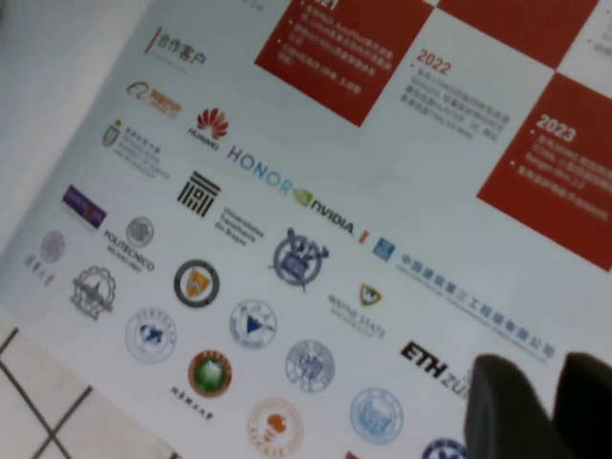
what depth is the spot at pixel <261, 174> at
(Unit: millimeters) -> Approx. 215 mm
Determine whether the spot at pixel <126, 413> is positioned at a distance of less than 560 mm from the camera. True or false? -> True
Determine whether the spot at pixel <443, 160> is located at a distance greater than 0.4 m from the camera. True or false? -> False
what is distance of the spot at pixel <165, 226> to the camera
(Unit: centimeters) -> Approx. 22.2 cm
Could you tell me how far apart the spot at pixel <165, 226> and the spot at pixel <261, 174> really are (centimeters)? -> Approx. 4.2 cm
